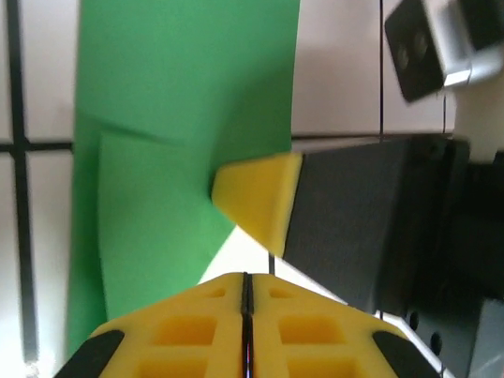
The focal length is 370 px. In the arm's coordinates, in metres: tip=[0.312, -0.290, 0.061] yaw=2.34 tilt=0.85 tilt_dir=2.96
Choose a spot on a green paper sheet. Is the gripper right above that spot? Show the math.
Green paper sheet: at (189, 16)
Going straight down, the gripper lands at: (149, 250)
Error right in the image ≈ 0.015 m
Error up in the image ≈ 0.086 m
Image right, in the arm's axes = (cos(yaw), sin(yaw)) = (cos(2.34), sin(2.34)) = (-0.696, 0.718)
Image up, in the arm's axes = (-sin(yaw), cos(yaw)) = (-0.718, -0.696)
Move = error right × image right + error up × image up = 0.015 × (-0.696, 0.718) + 0.086 × (-0.718, -0.696) = (-0.072, -0.049) m
Target = tip + move = (0.312, -0.290) + (-0.072, -0.049) = (0.240, -0.339) m
Distance to move = √((-0.072)² + (-0.049)²) = 0.087 m
Lined up (within 0.02 m)? 0.087 ≥ 0.02, so no
